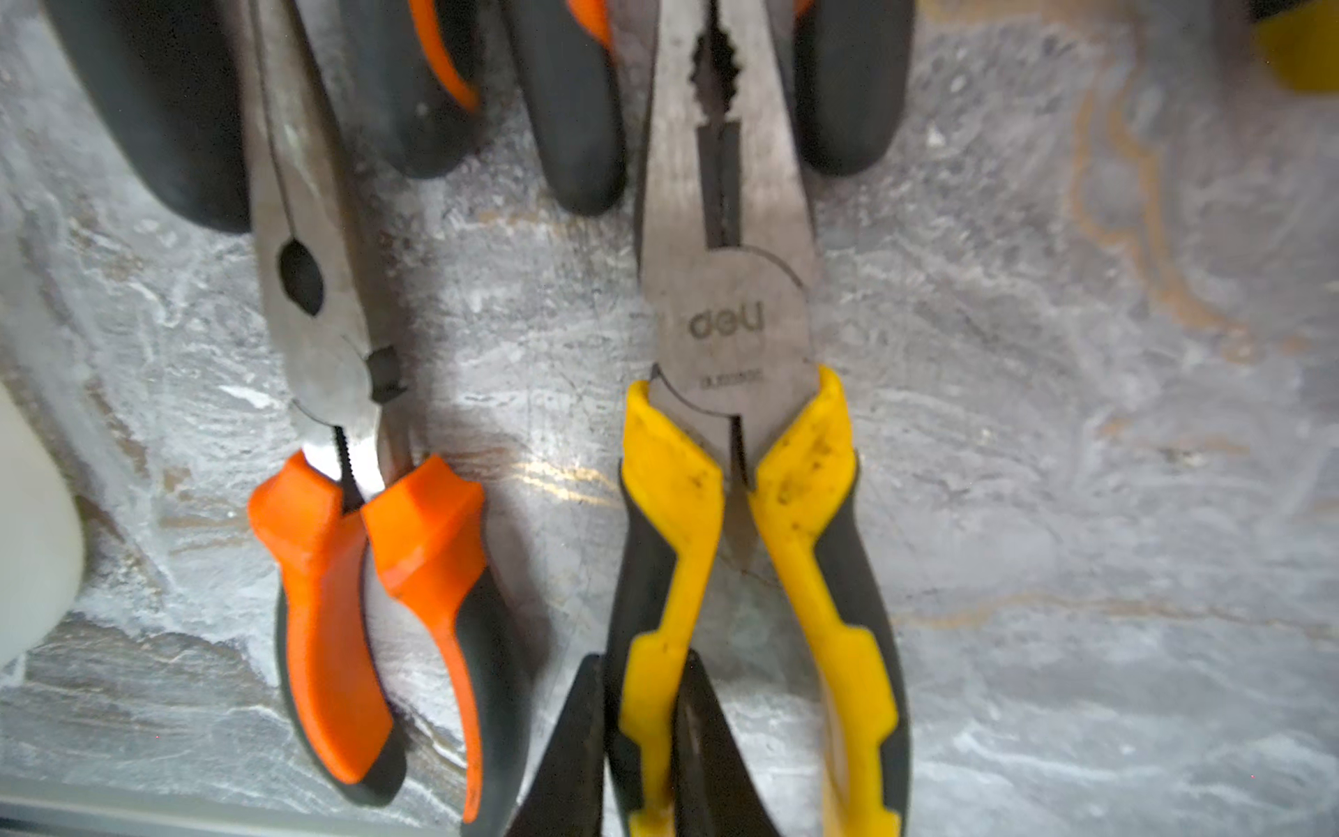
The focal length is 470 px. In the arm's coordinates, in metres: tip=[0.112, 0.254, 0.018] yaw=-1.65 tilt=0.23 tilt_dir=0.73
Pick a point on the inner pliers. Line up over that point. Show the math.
Inner pliers: at (351, 492)
Spot straight below the gripper: (647, 680)
Offset right in the picture: about -0.055 m
Offset up in the picture: about 0.038 m
Picture right, in the arm's axes = (cos(yaw), sin(yaw)) = (cos(-1.65), sin(-1.65)) = (-0.079, -0.997)
Picture up, in the arm's axes = (-sin(yaw), cos(yaw)) = (0.997, -0.079)
Move = offset right * picture right + offset up * picture up = -0.055 * (-0.079, -0.997) + 0.038 * (0.997, -0.079) = (0.042, 0.052) m
New position = tip + move = (0.112, 0.254) + (0.042, 0.052) = (0.154, 0.306) m
Distance to move = sqrt(0.042^2 + 0.052^2) = 0.067 m
Lined up before moving (within 0.02 m)? 0.067 >= 0.02, so no
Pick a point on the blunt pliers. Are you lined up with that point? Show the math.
Blunt pliers: at (736, 413)
Spot straight below the gripper: (647, 680)
Offset right in the picture: about 0.015 m
Offset up in the picture: about 0.056 m
Picture right, in the arm's axes = (cos(yaw), sin(yaw)) = (cos(-1.65), sin(-1.65)) = (-0.079, -0.997)
Picture up, in the arm's axes = (-sin(yaw), cos(yaw)) = (0.997, -0.079)
Move = offset right * picture right + offset up * picture up = 0.015 * (-0.079, -0.997) + 0.056 * (0.997, -0.079) = (0.055, -0.019) m
New position = tip + move = (0.112, 0.254) + (0.055, -0.019) = (0.167, 0.235) m
Distance to move = sqrt(0.055^2 + (-0.019)^2) = 0.058 m
Lined up (within 0.02 m)? 0.058 >= 0.02, so no
